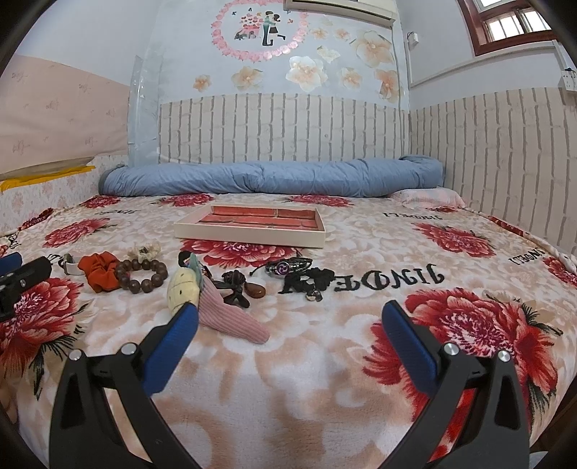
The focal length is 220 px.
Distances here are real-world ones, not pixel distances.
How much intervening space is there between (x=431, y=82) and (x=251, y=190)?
1372 millimetres

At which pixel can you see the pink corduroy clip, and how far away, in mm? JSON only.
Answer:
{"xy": [234, 319], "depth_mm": 192}

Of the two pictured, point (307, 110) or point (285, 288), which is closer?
point (285, 288)

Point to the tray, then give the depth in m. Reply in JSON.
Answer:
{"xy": [252, 236], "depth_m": 0.441}

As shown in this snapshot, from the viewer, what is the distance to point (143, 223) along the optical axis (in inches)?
21.28

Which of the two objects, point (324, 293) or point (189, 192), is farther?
point (189, 192)

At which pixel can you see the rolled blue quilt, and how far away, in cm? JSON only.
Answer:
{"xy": [271, 179], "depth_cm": 101.8}

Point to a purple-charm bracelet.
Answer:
[289,267]

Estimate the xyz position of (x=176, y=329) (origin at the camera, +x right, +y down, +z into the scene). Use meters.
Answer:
(-0.050, 0.041, 0.083)

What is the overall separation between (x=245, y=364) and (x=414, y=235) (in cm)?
53.0

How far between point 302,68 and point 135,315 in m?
1.601

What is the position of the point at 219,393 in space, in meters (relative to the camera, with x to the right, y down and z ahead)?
(-0.053, 0.118, 0.131)

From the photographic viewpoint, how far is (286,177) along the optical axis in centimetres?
102.4

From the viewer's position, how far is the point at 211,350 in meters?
0.172

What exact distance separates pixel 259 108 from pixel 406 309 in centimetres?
143.8

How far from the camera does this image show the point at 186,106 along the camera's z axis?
1.223 m

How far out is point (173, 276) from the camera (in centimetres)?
21.6

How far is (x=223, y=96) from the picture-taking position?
1.227 m

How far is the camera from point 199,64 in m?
1.119

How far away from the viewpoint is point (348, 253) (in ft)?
1.364

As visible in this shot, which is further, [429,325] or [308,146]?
[308,146]
